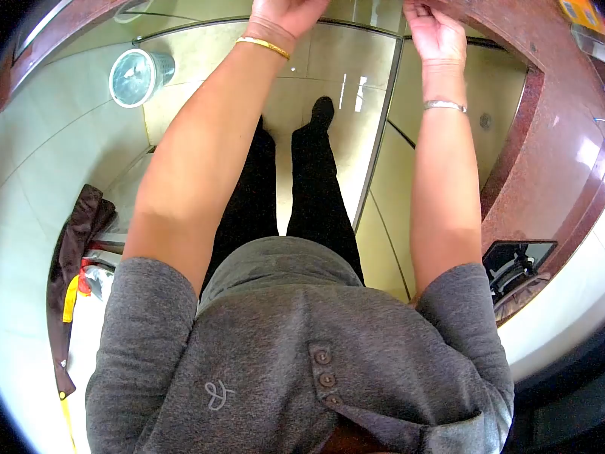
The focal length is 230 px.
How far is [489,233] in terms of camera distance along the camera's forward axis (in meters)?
0.357

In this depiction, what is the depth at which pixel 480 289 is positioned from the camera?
171 millimetres

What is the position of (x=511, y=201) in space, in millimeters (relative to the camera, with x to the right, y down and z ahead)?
(382, -50, 299)

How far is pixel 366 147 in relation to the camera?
108.2 cm

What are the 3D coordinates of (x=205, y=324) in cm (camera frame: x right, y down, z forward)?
(-7.7, 7.6, 16.0)

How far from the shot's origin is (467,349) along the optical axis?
0.478 feet

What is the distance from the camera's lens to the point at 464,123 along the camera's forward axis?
21.1 centimetres

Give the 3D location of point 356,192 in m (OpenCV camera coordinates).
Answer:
(0.290, -0.186, 1.230)

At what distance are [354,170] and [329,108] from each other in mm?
385

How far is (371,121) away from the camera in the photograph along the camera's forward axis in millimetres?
989

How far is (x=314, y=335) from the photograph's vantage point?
0.602 feet

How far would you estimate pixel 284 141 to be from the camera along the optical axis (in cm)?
93.1

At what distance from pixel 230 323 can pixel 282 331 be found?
42 millimetres

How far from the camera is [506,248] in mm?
472
